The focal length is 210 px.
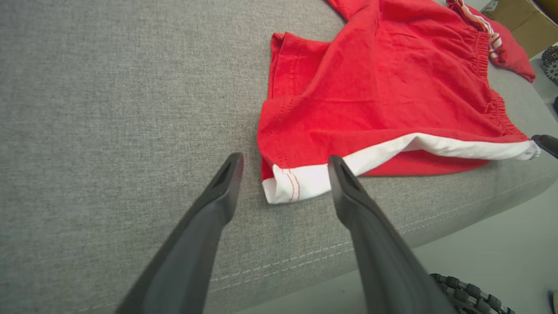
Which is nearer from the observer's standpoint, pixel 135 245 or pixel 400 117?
pixel 135 245

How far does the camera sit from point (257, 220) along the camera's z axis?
0.396 ft

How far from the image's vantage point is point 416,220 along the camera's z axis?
17.3cm

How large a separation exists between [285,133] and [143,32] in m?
0.112

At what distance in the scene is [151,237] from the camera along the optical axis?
0.334 feet

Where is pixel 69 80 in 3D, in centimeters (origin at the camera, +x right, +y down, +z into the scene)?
(-11.2, -3.7, 10.6)

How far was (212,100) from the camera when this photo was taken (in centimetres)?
13.2

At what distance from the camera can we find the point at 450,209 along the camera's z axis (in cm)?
19.1

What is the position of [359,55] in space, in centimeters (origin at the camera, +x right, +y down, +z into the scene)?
(6.4, -7.6, 16.7)

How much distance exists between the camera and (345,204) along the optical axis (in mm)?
82

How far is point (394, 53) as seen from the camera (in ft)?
0.680

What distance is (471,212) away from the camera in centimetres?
21.3

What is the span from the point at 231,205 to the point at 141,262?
0.056m

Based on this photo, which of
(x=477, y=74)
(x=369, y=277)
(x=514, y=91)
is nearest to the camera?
(x=369, y=277)

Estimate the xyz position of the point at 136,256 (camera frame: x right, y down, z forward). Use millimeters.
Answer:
(-68, 50, 98)

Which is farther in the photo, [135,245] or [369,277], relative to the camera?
[135,245]

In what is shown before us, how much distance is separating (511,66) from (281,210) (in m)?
0.459

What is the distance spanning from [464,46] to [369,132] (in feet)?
0.699

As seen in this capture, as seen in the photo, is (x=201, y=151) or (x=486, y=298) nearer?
(x=201, y=151)

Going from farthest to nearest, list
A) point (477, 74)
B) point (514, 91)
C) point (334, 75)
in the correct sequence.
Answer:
1. point (514, 91)
2. point (477, 74)
3. point (334, 75)

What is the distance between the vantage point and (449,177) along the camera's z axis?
0.622 ft

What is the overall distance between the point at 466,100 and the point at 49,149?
336mm

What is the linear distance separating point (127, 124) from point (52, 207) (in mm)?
50
